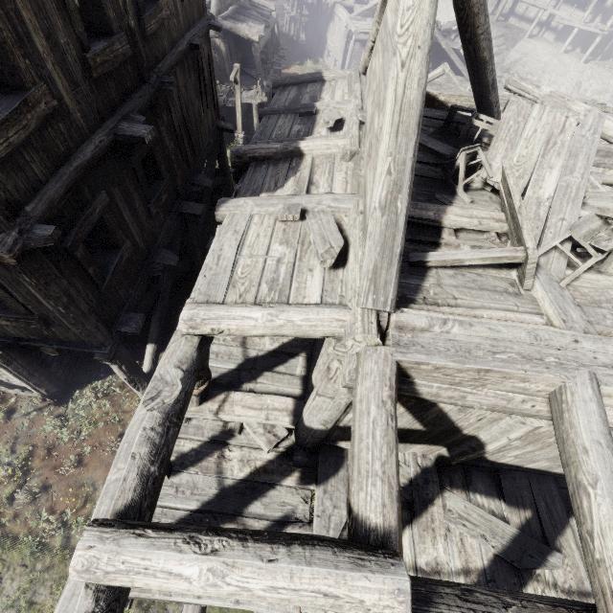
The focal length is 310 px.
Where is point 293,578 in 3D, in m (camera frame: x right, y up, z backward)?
(-0.09, -1.85, -2.09)

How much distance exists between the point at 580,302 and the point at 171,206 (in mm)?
8768

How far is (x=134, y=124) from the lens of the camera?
5.50m

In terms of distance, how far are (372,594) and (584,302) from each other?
4490 millimetres

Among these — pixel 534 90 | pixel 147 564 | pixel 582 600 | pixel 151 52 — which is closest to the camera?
pixel 147 564

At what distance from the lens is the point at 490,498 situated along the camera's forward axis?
5.21 m

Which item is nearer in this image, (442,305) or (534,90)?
(442,305)

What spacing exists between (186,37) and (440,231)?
8143 mm

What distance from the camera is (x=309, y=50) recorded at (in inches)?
1455

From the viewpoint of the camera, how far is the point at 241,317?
3668 millimetres

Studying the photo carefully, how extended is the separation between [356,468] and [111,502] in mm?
2288

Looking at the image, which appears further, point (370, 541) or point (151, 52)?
point (151, 52)

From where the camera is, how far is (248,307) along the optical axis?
146 inches

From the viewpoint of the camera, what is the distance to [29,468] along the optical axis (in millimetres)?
7027

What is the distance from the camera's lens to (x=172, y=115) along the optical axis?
746cm

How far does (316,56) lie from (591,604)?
4676cm

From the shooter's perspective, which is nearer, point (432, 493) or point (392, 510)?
point (392, 510)

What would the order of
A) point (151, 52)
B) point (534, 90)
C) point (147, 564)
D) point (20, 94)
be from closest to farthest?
point (147, 564) → point (20, 94) → point (151, 52) → point (534, 90)

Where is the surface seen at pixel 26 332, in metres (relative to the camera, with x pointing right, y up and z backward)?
(-5.13, -0.48, -5.61)

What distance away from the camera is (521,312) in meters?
3.94

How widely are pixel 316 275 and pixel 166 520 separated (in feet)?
14.4

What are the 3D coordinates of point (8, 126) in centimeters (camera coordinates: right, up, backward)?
(-345, 207, -354)

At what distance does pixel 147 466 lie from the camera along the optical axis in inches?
120
